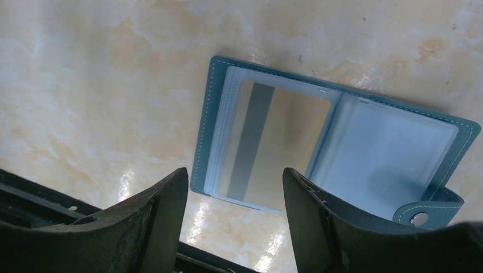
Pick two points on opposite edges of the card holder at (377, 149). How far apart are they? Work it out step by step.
Real span: about 15.4 cm
Opposite edges: (200, 123), (447, 180)
Span in the image = sqrt((447 - 200)^2 + (180 - 123)^2) = 253 px
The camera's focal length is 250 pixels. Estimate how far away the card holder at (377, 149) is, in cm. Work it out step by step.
Distance from the camera = focal length * real span / span in the image = 250 * 15.4 / 253 = 15.2 cm
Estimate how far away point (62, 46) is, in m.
0.17
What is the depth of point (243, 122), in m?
0.16
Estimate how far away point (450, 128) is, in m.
0.13
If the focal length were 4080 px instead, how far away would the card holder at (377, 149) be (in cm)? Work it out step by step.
Distance from the camera = focal length * real span / span in the image = 4080 * 15.4 / 253 = 248.3 cm
